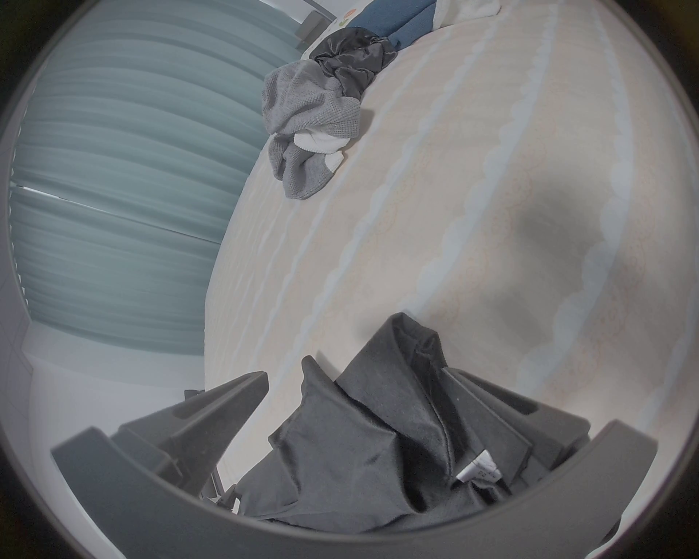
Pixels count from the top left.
<question>Depth to the spot at (420,447), please. Give it in metres. Roughly is fine. Format: JSON</question>
<answer>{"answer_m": 0.09}</answer>
<question>how much further is the spot at (326,238) than the spot at (501,229) from the cam
Give it in metres. Roughly is fine. Format: JSON</question>
<answer>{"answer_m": 0.11}</answer>
<question>Which is the more distant of the spot at (307,405) and the spot at (212,256)? Format: JSON</question>
<answer>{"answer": "spot at (212,256)"}</answer>
<question>From where the camera stands, is the spot at (449,336) or the spot at (389,143) closer? Format: JSON</question>
<answer>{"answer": "spot at (449,336)"}</answer>
<question>How far apart are the spot at (212,256) and the spot at (501,229) in real space, point to point, in metres? Roughly is fine. Format: JSON</question>
<answer>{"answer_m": 1.84}</answer>
<question>What distance is there between the spot at (420,447) and the spot at (326,238), in metres? Roughly is fine. Format: JSON</question>
<answer>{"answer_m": 0.19}</answer>
